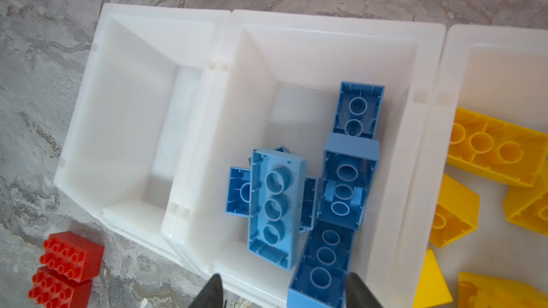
<question>Relative to the gripper, how far over to the left or right is the white bin at pixel column 203, row 86?</question>
<answer>4.9 centimeters to the left</answer>
<question>The gripper needs to line up with the blue lego at pixel column 360, row 97; what side-to-side move does that take?</question>
<answer>6.0 centimeters to the right</answer>
<question>Which way is the red lego at pixel column 72, row 256 from the fingertips, left or right, and how far?</question>
<answer>22.1 centimeters to the left</answer>
